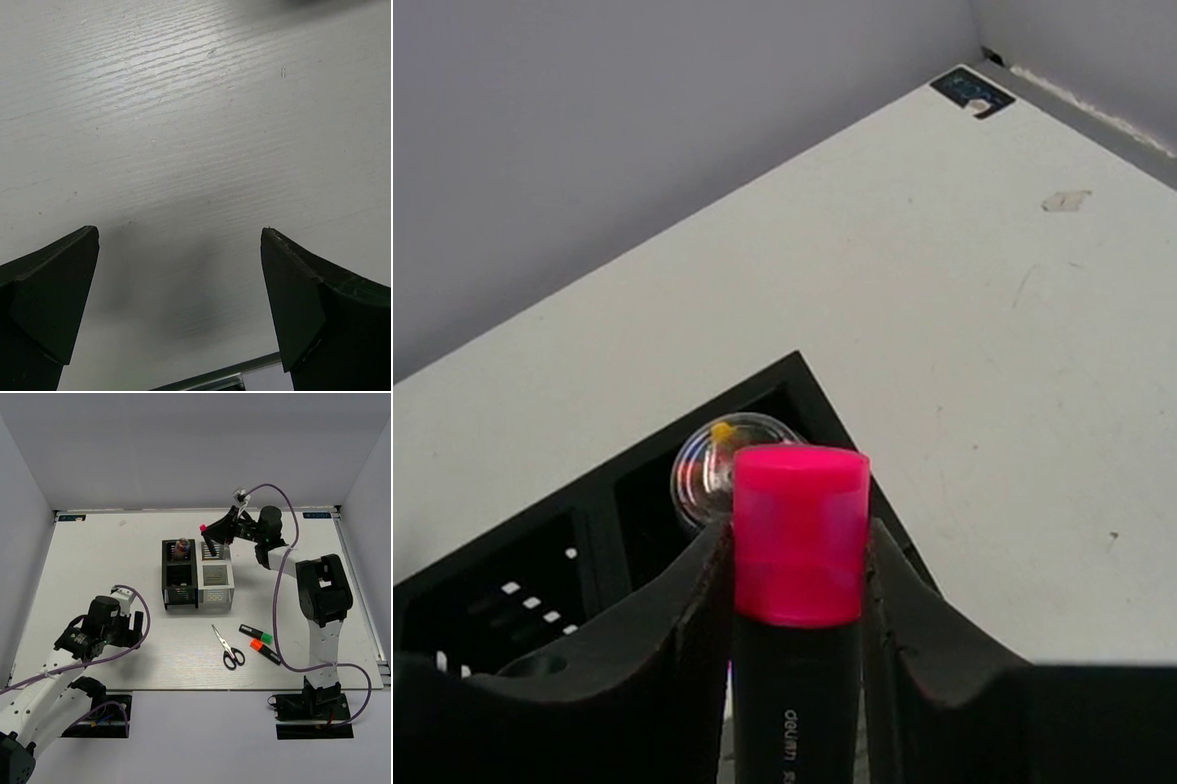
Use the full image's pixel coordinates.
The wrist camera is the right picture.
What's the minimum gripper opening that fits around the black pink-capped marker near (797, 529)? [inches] 1.0
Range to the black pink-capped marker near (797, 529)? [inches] 5.0
